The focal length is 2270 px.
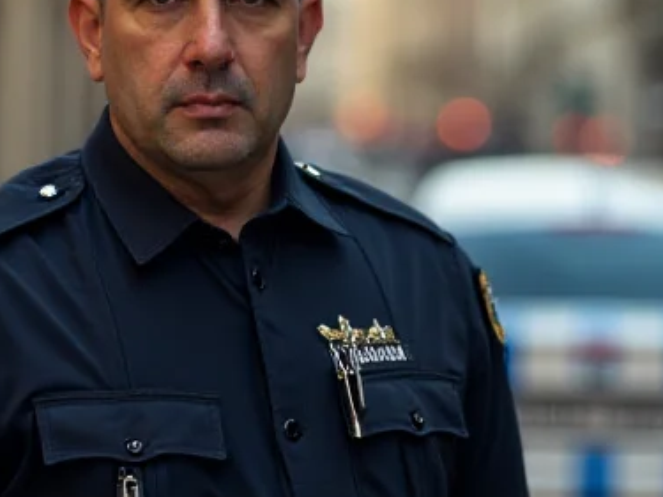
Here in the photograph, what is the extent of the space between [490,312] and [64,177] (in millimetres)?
573

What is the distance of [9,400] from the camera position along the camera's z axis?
2.37 metres

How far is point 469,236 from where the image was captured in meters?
8.55

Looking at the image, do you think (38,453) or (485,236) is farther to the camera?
(485,236)

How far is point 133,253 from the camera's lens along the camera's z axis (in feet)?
8.17

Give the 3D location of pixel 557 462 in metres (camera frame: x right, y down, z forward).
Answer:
(0.78, 0.73, 7.79)

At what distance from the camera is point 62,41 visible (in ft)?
126

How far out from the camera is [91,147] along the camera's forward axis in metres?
2.64

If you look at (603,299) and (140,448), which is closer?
(140,448)

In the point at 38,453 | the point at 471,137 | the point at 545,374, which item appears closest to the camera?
the point at 38,453

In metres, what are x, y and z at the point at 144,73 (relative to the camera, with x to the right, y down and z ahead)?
(-0.21, -0.20, 2.56)

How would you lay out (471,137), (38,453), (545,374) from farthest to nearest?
(471,137) > (545,374) > (38,453)

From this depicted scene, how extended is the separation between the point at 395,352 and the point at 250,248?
0.21 meters

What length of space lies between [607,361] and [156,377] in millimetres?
5445

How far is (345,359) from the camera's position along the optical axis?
2.55m

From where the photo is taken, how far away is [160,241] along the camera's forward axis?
2.50 m

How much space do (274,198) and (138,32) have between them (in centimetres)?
25

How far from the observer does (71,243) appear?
98.9 inches

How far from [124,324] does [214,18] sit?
36cm

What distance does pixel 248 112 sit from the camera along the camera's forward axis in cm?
256

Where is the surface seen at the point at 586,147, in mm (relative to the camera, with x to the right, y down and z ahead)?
(3665, -1451, 32658)

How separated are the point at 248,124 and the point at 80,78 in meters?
39.0

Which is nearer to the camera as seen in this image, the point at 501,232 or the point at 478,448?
the point at 478,448
